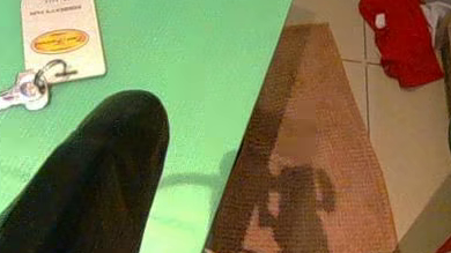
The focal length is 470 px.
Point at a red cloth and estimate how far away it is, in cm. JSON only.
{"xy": [403, 41], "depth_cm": 96.1}
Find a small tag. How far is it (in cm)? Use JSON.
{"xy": [59, 19], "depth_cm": 33.4}
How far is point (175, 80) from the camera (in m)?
0.324
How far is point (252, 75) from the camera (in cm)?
33.5
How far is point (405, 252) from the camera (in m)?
0.815
